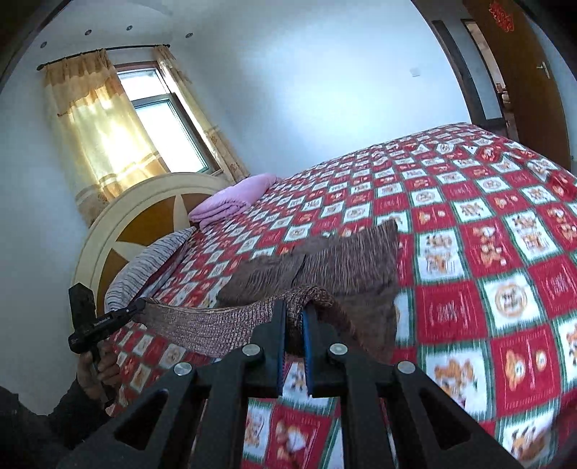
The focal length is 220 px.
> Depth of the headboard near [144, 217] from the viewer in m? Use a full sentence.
From the viewpoint of this photo, the headboard near [144, 217] is 1.23 m away.
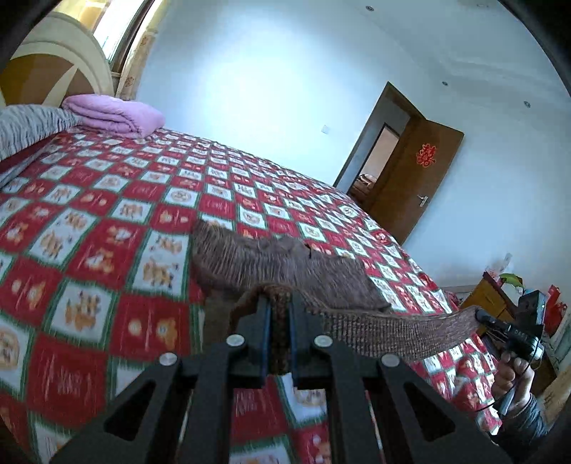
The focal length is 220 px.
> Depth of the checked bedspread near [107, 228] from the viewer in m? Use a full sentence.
From the viewpoint of this photo, the checked bedspread near [107, 228] is 0.30 m away.
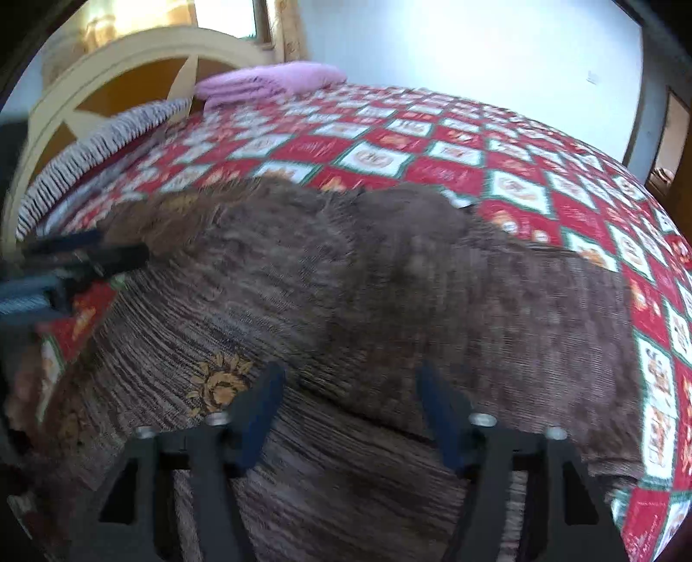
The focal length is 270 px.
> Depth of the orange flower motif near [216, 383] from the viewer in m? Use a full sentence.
From the viewpoint of this photo, the orange flower motif near [216, 383] is 0.14 m away.
